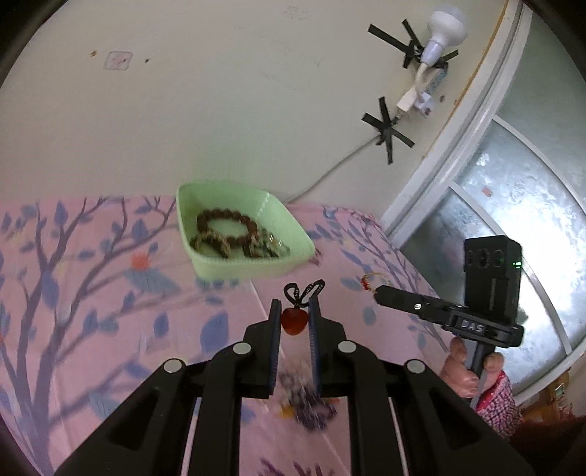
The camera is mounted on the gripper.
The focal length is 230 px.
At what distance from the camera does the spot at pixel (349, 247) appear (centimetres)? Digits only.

47.2

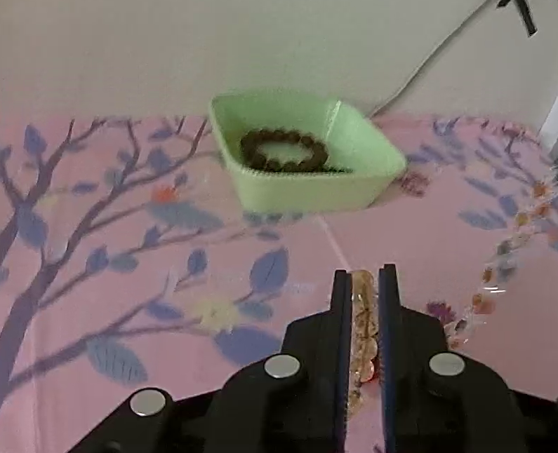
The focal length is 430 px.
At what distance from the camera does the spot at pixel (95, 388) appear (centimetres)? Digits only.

23.6

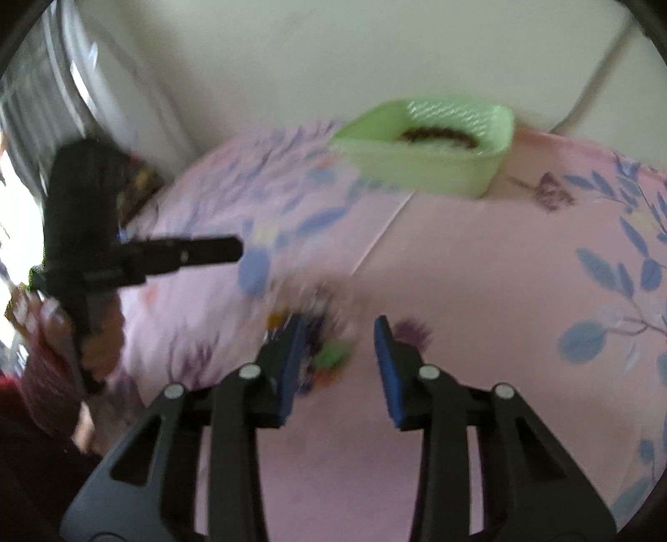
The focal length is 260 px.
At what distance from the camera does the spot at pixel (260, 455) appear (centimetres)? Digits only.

11.6

